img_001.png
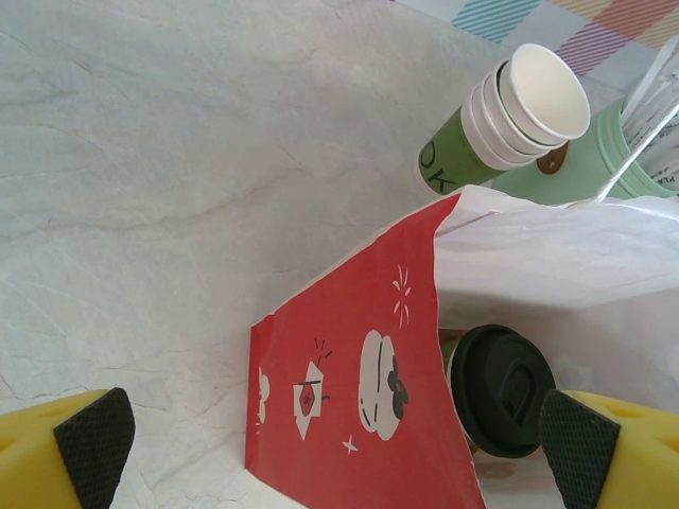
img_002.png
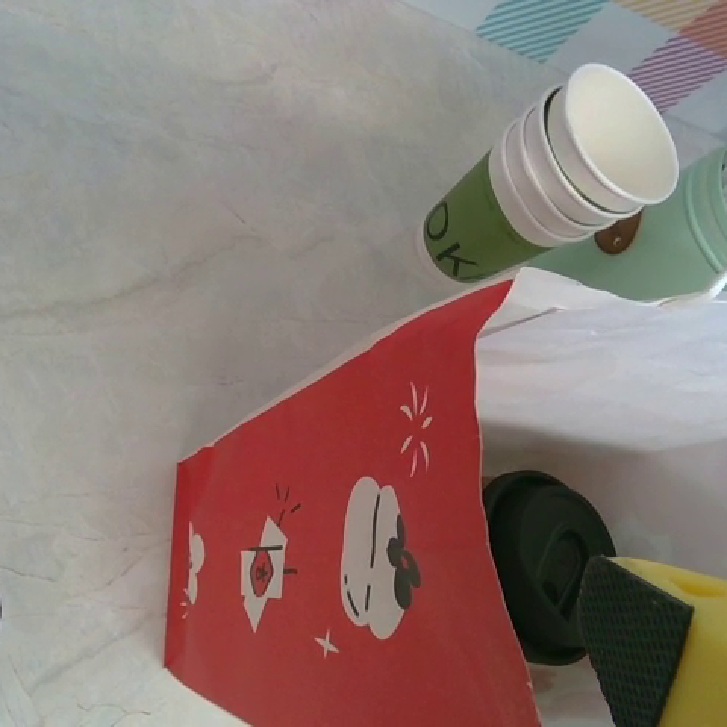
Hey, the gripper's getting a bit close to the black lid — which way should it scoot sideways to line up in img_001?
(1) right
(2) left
1
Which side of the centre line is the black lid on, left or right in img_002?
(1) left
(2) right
2
